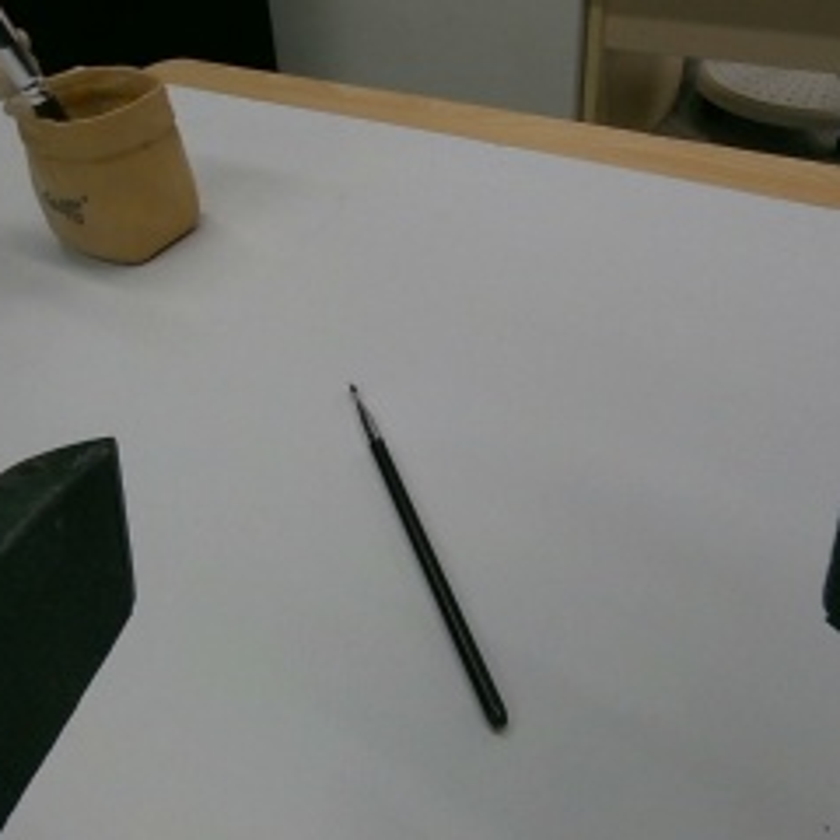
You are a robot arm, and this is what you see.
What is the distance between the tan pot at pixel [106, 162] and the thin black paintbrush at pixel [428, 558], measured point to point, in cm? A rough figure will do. 26
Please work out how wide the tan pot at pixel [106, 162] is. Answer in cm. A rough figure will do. 8
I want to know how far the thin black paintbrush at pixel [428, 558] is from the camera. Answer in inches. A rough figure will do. 9
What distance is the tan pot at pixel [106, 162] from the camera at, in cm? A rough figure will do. 36
